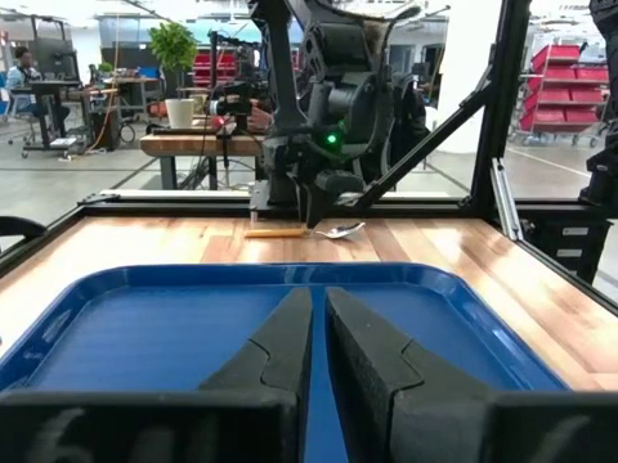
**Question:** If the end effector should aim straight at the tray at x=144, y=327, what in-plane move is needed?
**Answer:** Left: 6.0 in, down: 7.1 in

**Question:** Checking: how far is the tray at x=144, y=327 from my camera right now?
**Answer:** Approx. 16.8 in

